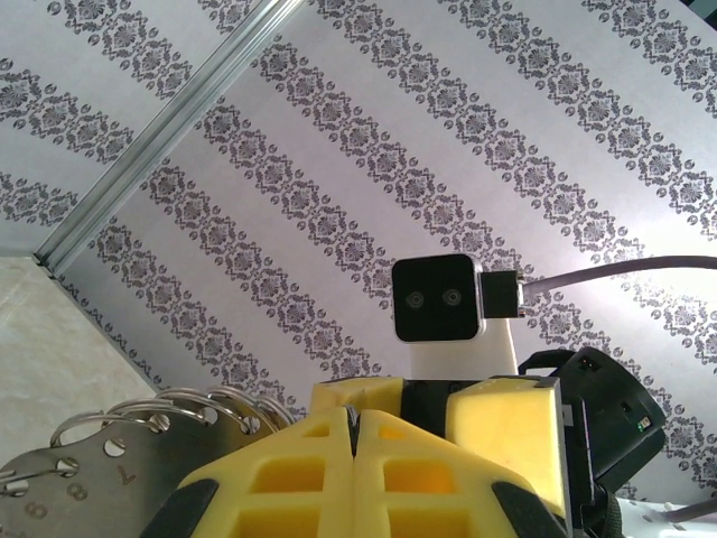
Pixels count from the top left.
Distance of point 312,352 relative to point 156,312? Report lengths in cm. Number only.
26.6
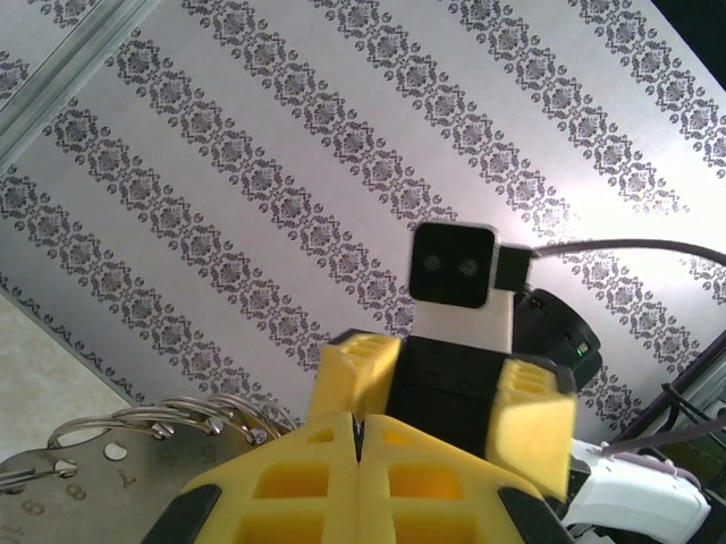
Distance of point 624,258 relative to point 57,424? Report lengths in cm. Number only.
80.6
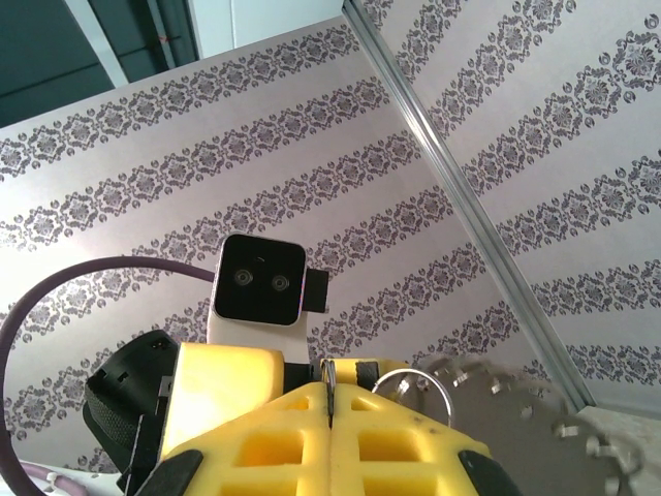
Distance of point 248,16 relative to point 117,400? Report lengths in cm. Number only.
231.4
